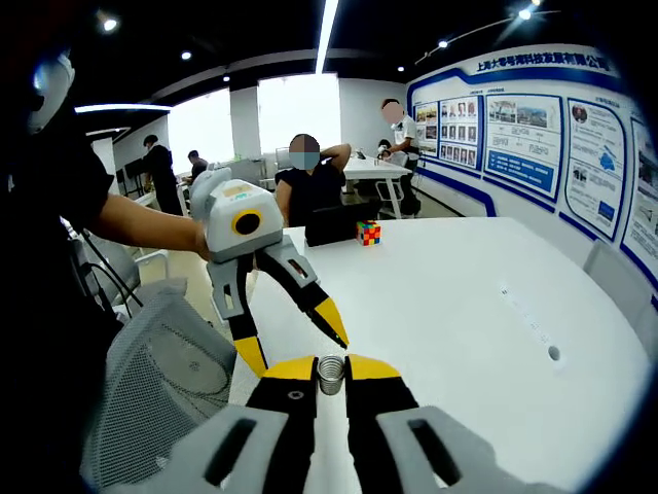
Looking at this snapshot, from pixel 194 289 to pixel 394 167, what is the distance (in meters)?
2.395

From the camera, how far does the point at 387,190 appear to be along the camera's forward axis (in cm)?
232.4

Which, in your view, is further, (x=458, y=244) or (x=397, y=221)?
(x=397, y=221)

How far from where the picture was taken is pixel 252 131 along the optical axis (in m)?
3.768

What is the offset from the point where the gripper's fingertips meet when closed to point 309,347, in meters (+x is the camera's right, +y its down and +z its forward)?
(-0.042, 0.092, 0.213)

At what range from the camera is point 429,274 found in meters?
0.497

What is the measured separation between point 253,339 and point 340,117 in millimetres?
4659

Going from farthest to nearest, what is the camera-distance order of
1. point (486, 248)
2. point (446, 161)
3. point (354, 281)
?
point (446, 161) → point (486, 248) → point (354, 281)

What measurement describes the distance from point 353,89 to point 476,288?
4662mm

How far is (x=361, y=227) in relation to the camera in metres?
0.625

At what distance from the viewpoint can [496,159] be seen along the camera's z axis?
1871 millimetres

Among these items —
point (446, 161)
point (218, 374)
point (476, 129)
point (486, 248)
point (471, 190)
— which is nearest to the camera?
point (218, 374)

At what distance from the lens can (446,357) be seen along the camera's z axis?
11.52 inches

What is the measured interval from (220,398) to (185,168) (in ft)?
17.337

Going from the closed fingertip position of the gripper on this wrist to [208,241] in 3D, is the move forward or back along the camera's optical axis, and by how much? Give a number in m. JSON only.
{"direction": "forward", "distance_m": 0.046}

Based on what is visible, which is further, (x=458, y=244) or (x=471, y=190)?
(x=471, y=190)

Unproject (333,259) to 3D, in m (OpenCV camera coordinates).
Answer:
(0.002, 0.013, 0.577)

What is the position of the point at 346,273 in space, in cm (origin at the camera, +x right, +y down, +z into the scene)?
(3.4, 4.4, 52.3)

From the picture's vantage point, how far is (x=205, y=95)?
3.125m

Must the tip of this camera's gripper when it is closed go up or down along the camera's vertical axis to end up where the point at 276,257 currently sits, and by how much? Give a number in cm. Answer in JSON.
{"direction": "up", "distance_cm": 5.9}

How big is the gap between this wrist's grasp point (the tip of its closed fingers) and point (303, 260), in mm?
112

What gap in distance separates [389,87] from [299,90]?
1.888 meters

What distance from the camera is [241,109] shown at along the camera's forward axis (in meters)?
3.491

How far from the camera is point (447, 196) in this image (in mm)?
3131

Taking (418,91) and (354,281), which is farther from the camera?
(418,91)

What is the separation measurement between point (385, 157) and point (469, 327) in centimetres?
265.4

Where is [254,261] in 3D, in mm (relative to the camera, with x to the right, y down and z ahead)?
(-86, 8, 226)
